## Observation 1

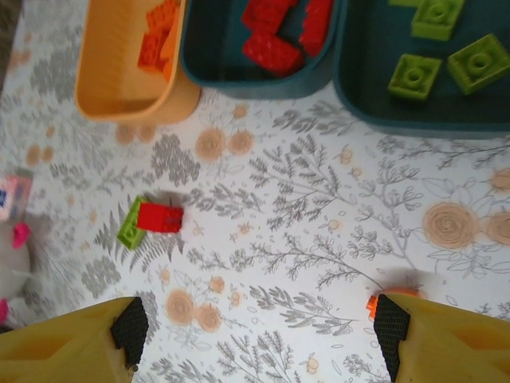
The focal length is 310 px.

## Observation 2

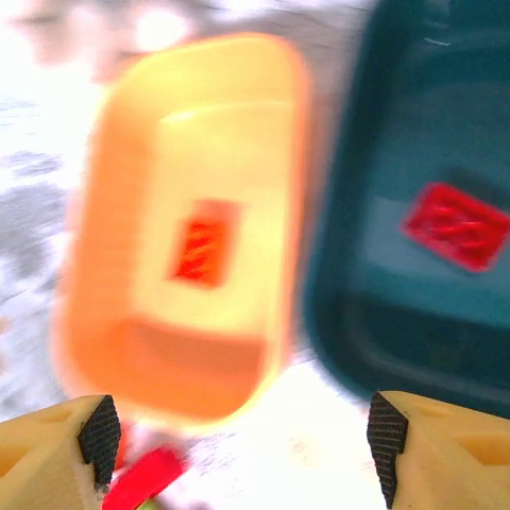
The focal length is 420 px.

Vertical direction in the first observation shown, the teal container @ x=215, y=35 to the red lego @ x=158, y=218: down.
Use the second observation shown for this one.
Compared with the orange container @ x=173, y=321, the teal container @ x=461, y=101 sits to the right in the photo.
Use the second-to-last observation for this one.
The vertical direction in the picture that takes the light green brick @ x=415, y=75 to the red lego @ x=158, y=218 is down.
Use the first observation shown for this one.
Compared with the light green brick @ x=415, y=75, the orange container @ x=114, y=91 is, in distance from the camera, farther.
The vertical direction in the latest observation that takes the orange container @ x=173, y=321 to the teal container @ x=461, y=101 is up.
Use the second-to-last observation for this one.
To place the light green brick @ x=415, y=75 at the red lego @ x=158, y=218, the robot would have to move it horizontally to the left in the image.
